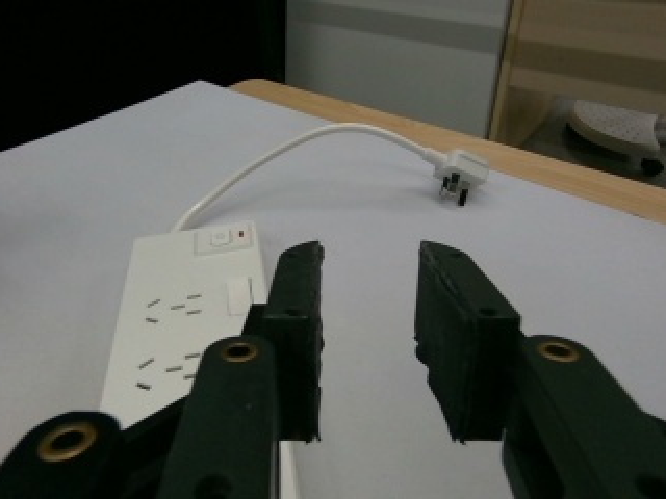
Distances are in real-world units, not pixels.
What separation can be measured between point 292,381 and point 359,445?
6.08 inches

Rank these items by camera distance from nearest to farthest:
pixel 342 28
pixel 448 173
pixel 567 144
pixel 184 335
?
1. pixel 184 335
2. pixel 448 173
3. pixel 342 28
4. pixel 567 144

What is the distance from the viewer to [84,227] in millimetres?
364

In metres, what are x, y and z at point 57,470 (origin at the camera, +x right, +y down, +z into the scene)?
(-0.032, 0.026, 0.052)

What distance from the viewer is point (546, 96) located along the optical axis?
1758 millimetres

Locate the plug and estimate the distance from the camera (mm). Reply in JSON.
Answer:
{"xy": [456, 171], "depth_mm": 354}

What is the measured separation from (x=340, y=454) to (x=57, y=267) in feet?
0.81

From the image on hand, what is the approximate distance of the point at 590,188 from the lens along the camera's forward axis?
408mm

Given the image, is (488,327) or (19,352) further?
(19,352)

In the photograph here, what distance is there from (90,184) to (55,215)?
0.05 meters

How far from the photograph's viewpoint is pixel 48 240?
35.2 cm

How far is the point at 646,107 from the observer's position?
1167mm

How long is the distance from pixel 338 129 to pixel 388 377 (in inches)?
7.70

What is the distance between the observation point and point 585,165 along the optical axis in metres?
1.58

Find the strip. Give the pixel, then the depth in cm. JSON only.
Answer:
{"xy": [186, 312], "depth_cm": 25.3}

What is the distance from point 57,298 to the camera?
0.985 feet

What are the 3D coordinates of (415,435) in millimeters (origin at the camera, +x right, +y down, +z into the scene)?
(39, 90, 217)

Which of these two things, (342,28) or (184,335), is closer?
(184,335)

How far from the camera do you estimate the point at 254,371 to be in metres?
0.07
